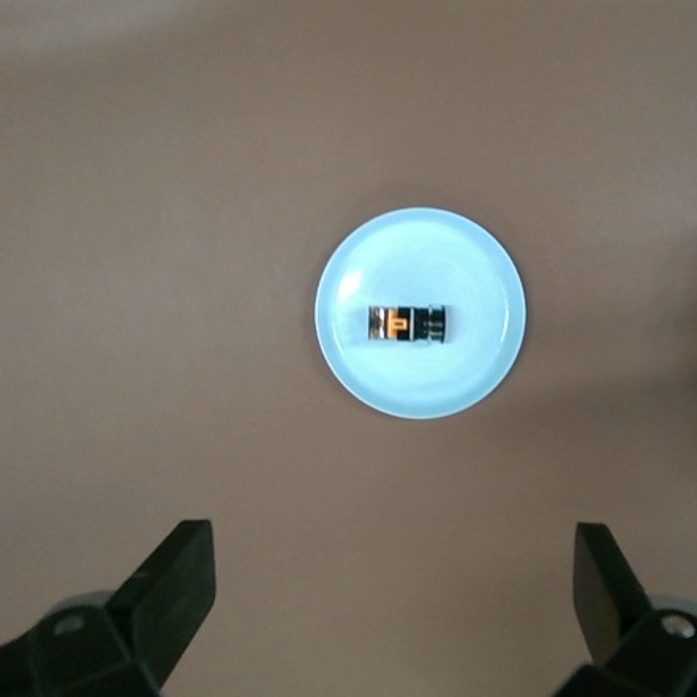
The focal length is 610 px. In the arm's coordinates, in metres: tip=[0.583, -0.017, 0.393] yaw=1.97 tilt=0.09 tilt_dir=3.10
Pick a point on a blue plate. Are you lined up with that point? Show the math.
Blue plate: pixel (419, 255)
Going straight down, the gripper lands at: (406, 390)
Error right in the picture ≈ 0.014 m
Error up in the picture ≈ 0.122 m
Picture right, in the arm's axes = (cos(yaw), sin(yaw)) = (cos(1.97), sin(1.97)) = (-0.389, 0.921)
Picture up, in the arm's axes = (-sin(yaw), cos(yaw)) = (-0.921, -0.389)
Move = error right * picture right + error up * picture up = 0.014 * (-0.389, 0.921) + 0.122 * (-0.921, -0.389) = (-0.118, -0.035) m
New position = tip + move = (0.583, -0.017) + (-0.118, -0.035) = (0.465, -0.052) m
Length of the move = sqrt((-0.118)^2 + (-0.035)^2) = 0.123 m
Lined up (within 0.02 m)? 0.123 >= 0.02, so no
